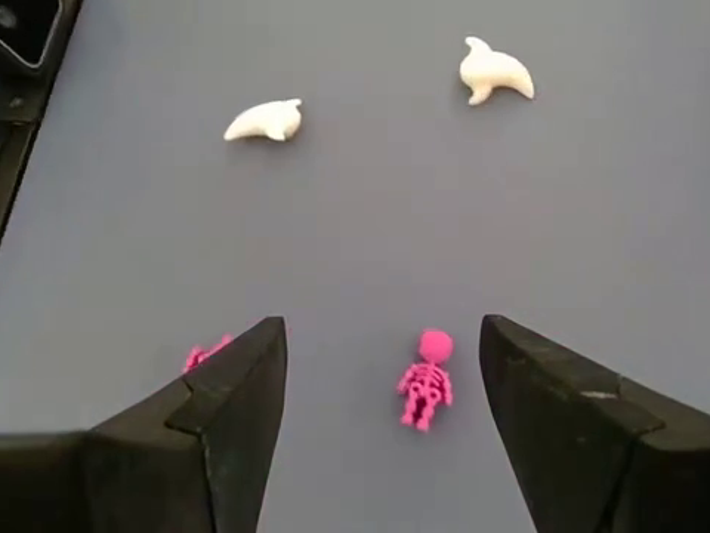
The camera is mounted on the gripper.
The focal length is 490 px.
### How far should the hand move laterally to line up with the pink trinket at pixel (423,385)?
0.018 metres right

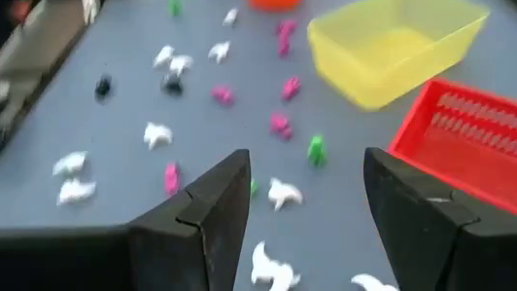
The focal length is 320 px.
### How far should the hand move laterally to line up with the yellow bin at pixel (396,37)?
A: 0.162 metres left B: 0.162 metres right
B

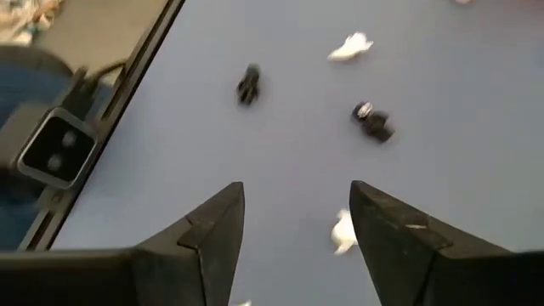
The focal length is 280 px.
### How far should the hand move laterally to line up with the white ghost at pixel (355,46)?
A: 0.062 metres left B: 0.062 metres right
B

